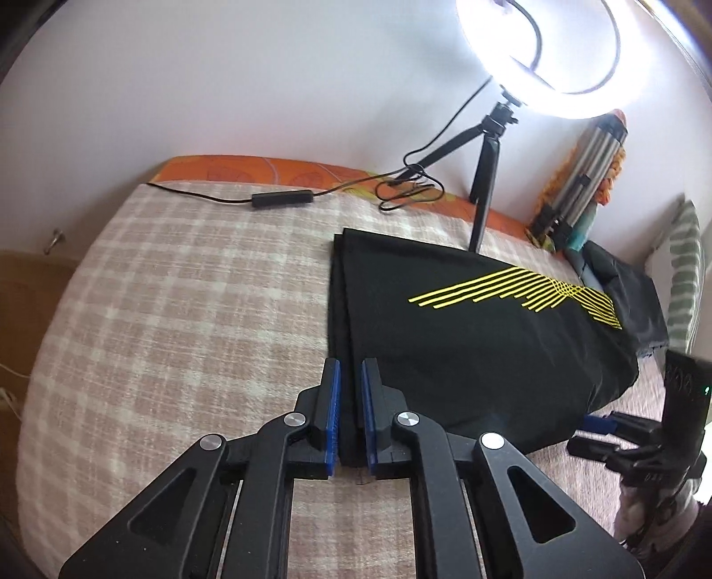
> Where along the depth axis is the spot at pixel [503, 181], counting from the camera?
~396mm
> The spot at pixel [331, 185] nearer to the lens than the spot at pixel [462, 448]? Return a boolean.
False
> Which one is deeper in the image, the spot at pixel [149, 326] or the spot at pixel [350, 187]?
The spot at pixel [350, 187]
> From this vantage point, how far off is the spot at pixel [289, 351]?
~197mm
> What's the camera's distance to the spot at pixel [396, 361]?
~197mm
